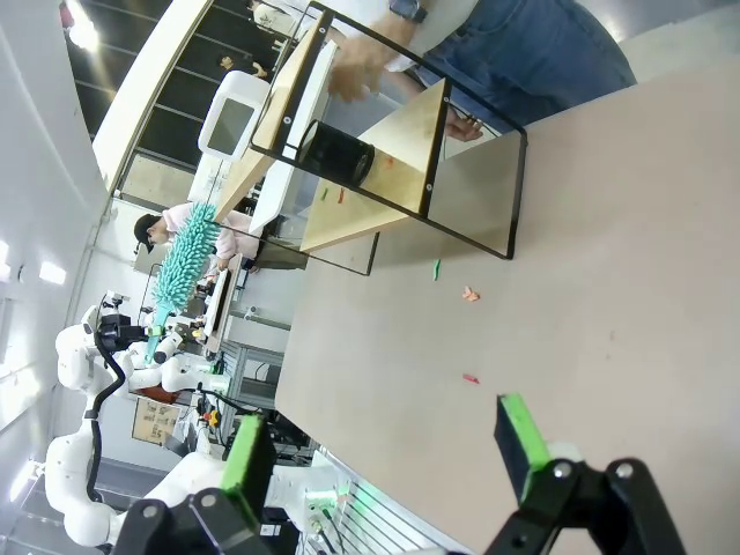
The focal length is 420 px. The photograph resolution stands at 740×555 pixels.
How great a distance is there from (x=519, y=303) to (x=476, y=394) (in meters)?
0.13

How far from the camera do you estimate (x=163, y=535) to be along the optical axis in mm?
86

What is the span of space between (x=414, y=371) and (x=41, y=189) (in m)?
3.52

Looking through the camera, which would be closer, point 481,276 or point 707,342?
point 707,342

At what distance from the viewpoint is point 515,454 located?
0.11 metres

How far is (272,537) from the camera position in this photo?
2029 millimetres

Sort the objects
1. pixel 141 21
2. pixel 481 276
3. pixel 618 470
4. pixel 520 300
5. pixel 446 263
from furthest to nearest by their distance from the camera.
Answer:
pixel 141 21 > pixel 446 263 > pixel 481 276 > pixel 520 300 > pixel 618 470

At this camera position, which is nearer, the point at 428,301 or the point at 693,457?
the point at 693,457

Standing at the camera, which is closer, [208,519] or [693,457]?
[208,519]

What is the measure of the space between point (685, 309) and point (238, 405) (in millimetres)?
2400

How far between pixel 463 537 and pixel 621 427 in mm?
252

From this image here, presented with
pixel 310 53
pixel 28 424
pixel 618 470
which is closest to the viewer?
pixel 618 470

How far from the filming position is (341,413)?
0.82 metres

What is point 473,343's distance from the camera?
1.822 feet

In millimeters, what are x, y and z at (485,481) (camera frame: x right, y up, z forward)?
(140, -239, 460)

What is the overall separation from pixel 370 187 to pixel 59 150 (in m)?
3.48

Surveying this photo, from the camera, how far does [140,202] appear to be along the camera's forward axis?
15.290 ft

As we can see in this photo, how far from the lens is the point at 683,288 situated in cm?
31.5

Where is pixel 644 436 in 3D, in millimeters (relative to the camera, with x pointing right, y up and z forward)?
(253, -139, 310)

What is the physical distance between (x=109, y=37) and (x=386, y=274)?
5622mm

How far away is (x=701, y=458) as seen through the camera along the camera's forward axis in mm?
252

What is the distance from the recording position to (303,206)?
2.08 metres

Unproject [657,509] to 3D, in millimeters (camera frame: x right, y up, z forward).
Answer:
(65, -51, 69)
